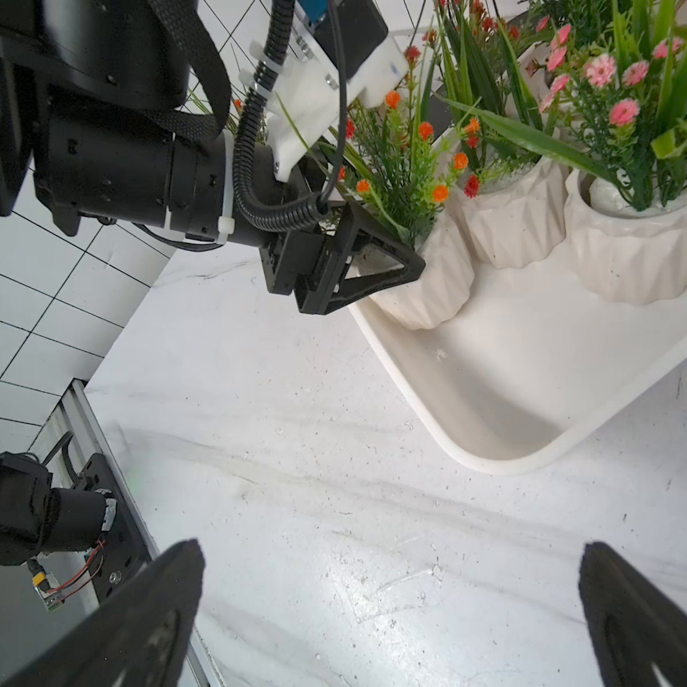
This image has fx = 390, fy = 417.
the potted gypsophila at pixel (509,198) approach depth from the gripper tips (inches): 8.9
the potted gypsophila at pixel (509,198) lateral side vs the fingertips: right
